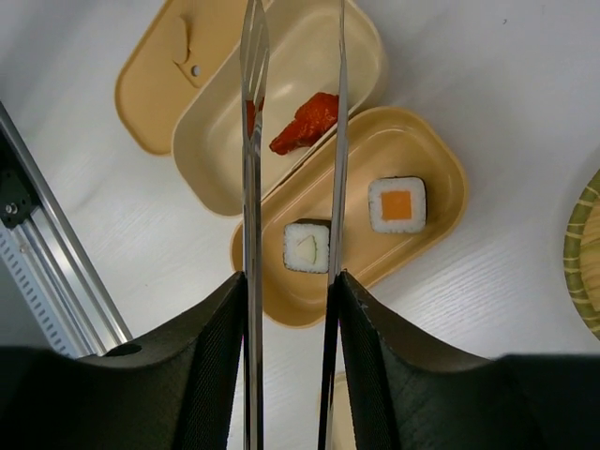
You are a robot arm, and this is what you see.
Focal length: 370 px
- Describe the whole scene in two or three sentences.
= Two long, shiny metal prongs held by a black gripper extend over a pale tabletop. Beneath them are rounded tan containers, one with two pieces of sushi and another with a reddish piece of food. Part of a round item with a green and tan rim shows at the right, and a metal rail runs along the left side.
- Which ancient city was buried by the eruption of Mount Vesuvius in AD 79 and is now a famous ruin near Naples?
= Pompeii
- Looking at this photo, would you say the spot at pixel <172, 16> is nearer to the camera than the spot at pixel <385, 172>? Return a boolean.
= False
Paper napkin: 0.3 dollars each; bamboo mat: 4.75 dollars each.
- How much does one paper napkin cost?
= One paper napkin costs 0.3 dollars.
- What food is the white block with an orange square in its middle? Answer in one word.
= Sushi
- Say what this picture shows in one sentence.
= A gripper with two long metal prongs reaches over tan containers holding sushi pieces and a red food item on a pale surface.
